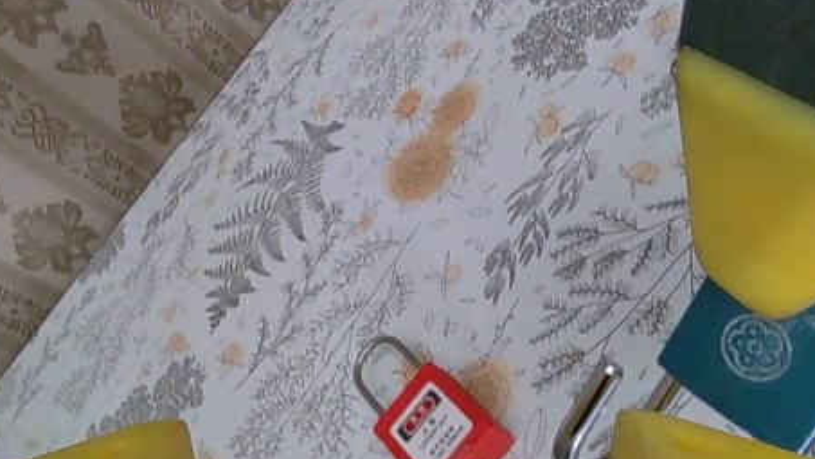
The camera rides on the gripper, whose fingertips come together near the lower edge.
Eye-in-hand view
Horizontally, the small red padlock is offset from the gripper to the right.
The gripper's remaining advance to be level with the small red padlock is 0.133 meters.
